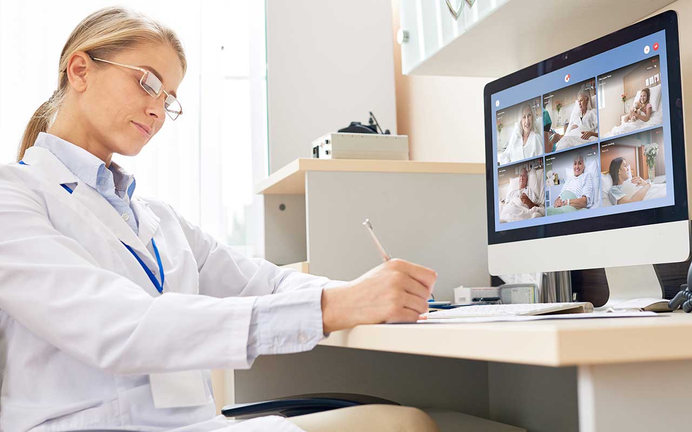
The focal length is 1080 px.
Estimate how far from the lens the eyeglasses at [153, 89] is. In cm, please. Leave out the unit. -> 176.9
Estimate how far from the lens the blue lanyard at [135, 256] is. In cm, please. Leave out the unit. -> 166.3
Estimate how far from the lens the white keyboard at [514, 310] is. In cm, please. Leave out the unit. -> 162.4
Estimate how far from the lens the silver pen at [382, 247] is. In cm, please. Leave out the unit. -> 152.0
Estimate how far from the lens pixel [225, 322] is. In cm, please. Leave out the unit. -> 139.7
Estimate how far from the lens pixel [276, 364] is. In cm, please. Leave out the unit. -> 210.8
